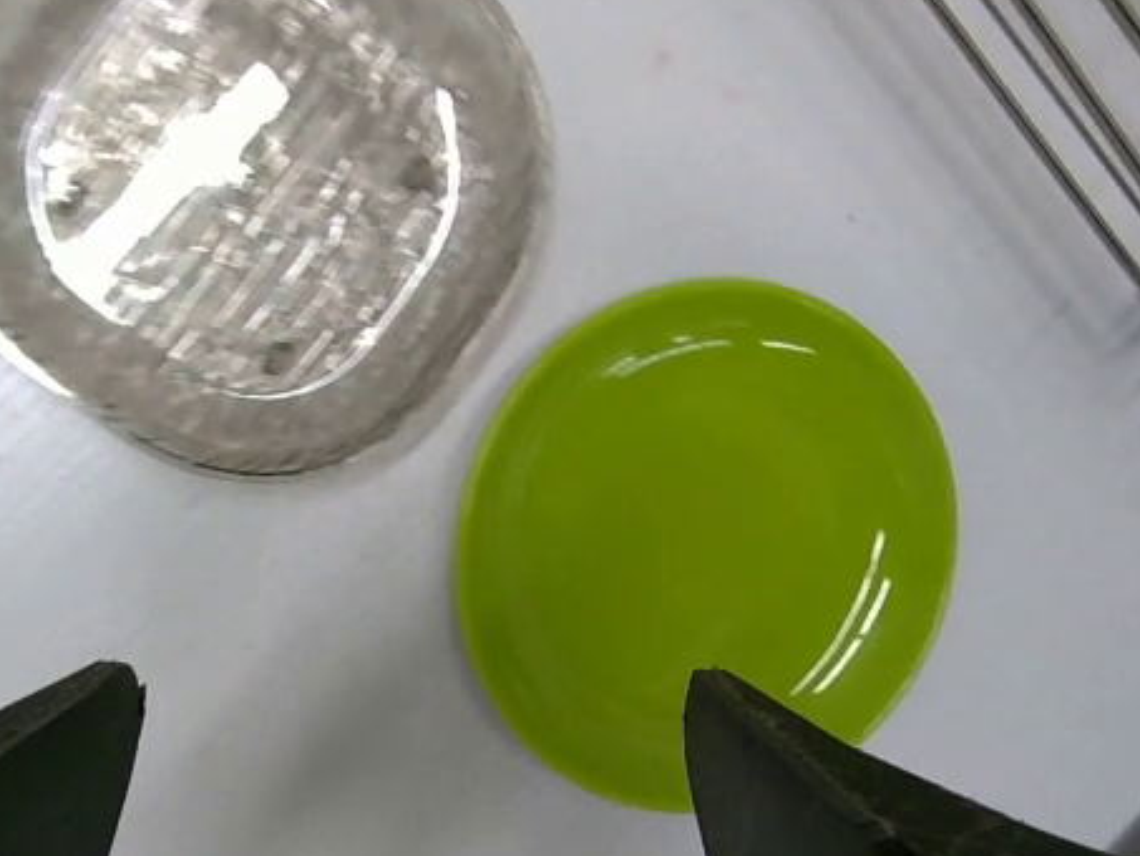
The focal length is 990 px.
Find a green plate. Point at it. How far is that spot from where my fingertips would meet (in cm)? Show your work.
Where the fingertips would meet: pixel (406, 690), depth ~ 14.9 cm
Green plate: pixel (715, 474), depth ~ 29.0 cm
Ahead = object depth - fingertip depth = 29.0 - 14.9 = 14.1 cm
Right of the fingertips ~ 8.6 cm
Down from the fingertips ~ -4.7 cm
Total distance = sqrt(ahead**2 + right**2 + down**2) = sqrt(14.1**2 + 8.6**2 + (-4.7)**2) = 17.2 cm
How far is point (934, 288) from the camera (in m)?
0.300
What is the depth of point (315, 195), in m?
0.266
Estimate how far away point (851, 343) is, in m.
0.280
